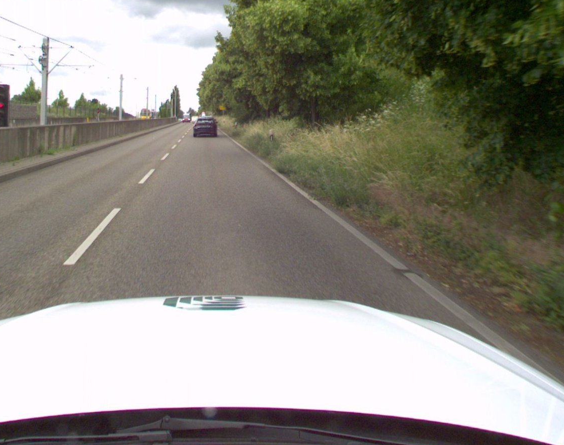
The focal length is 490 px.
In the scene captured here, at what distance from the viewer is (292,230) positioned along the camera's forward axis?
680 centimetres

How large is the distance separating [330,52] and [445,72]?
12.7 metres

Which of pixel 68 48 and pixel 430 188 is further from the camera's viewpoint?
pixel 68 48

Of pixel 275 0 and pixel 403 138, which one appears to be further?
pixel 275 0

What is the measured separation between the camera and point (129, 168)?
13.9 metres

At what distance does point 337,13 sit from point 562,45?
13574mm

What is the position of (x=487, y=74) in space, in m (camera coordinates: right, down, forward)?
(2.68, -1.97, 6.80)

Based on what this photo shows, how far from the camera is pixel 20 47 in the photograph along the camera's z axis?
28.3m

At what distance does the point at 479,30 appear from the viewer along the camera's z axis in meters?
4.61

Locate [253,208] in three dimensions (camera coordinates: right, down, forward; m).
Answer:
(-0.50, -0.25, 8.24)

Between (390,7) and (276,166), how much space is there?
781cm

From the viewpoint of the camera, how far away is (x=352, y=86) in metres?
16.5

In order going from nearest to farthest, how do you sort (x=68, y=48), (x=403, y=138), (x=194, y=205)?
(x=194, y=205)
(x=403, y=138)
(x=68, y=48)

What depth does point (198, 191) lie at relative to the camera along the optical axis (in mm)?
10021

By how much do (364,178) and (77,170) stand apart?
27.8 feet

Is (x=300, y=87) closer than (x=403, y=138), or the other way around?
(x=403, y=138)

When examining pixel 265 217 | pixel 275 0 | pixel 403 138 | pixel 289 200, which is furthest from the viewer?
pixel 275 0

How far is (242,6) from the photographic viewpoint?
688 inches

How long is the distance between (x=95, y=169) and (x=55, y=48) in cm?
2018

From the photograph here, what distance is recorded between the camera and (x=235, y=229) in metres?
6.64

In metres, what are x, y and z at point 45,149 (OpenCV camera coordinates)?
(-8.68, -2.46, 16.65)

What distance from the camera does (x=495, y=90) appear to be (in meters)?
5.95

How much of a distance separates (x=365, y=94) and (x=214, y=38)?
6531 millimetres
